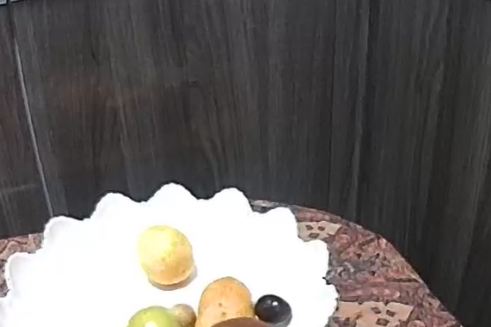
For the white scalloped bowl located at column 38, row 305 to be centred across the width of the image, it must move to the right.
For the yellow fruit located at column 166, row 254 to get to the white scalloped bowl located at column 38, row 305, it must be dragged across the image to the left.
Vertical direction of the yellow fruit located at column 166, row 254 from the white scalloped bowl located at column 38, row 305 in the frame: up
